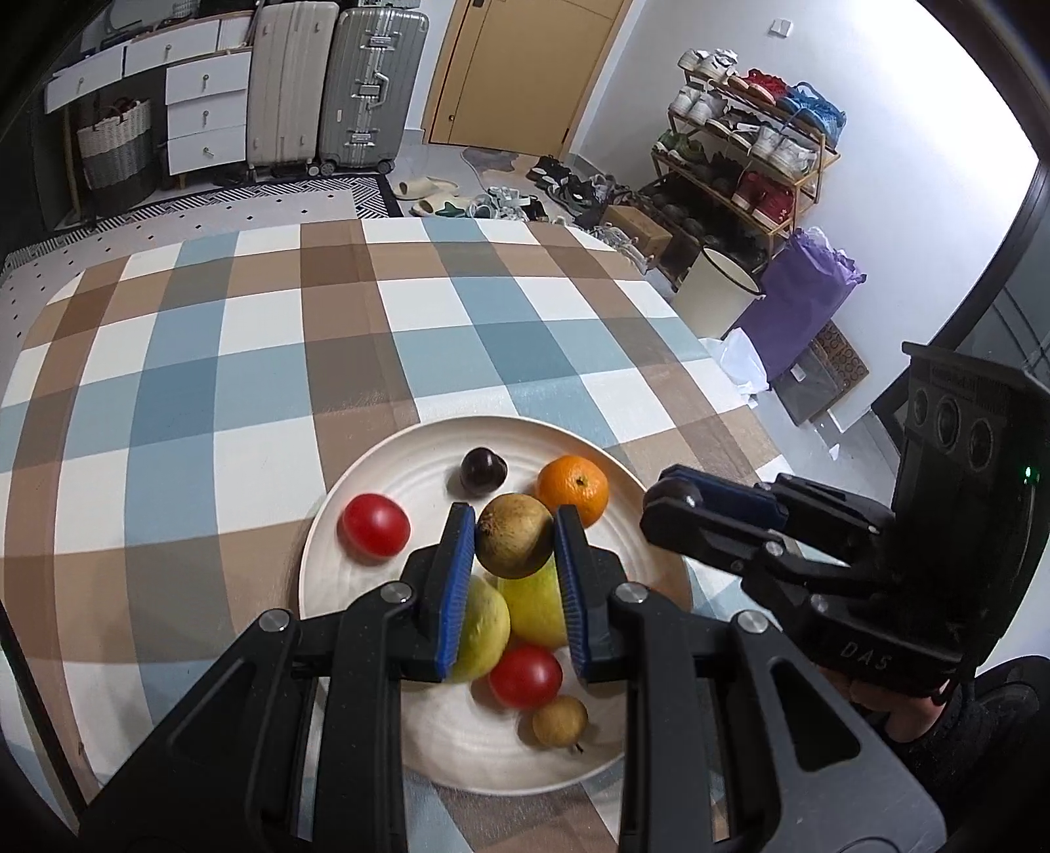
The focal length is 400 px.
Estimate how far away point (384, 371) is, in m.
0.257
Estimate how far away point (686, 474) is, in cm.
15.1
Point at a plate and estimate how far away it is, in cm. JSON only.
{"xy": [464, 741], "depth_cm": 13.4}
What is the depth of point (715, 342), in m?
1.155
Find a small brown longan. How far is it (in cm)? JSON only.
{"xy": [559, 724], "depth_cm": 13.3}
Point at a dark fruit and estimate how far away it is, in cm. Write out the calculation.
Pixel: (483, 472)
Opposite edges: (464, 488), (498, 455)
Size in pixels = √((498 − 464)² + (488 − 455)²) = 47 px
Physical size ≈ 2.5 cm
Depth = focal length × physical size ÷ size in pixels = 400 × 2.5 ÷ 47 = 21.3 cm
